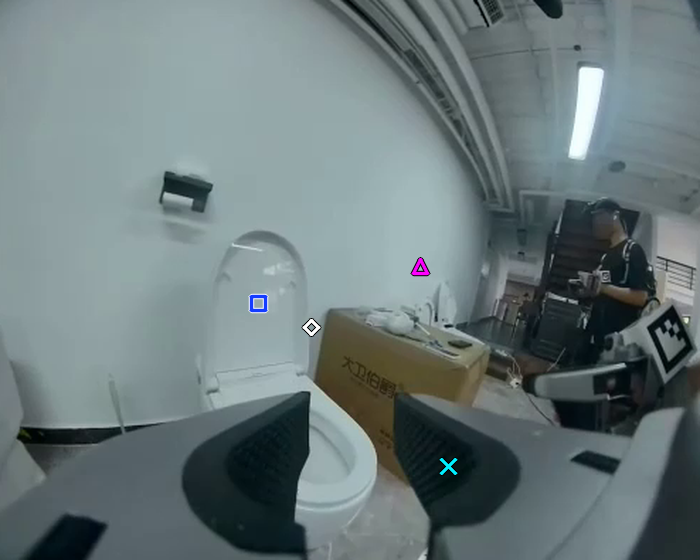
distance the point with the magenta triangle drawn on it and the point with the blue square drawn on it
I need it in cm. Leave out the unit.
157.7
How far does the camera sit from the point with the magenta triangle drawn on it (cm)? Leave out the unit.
193.4
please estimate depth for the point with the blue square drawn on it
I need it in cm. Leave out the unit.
70.8
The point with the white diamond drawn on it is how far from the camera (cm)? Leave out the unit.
116.9
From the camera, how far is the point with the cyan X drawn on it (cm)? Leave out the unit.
5.1
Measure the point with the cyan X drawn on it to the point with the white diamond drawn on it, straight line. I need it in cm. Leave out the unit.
116.5
